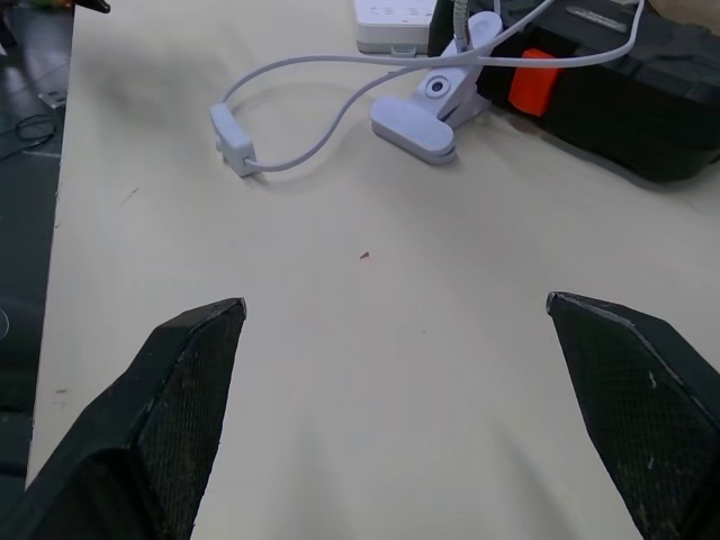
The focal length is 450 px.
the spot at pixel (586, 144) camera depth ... 0.319 m
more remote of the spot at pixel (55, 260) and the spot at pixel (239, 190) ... The spot at pixel (239, 190)
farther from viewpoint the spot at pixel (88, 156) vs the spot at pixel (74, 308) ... The spot at pixel (88, 156)
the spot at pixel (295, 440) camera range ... 0.180 m
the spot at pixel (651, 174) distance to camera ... 0.305 m
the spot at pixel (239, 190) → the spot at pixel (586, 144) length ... 0.247 m
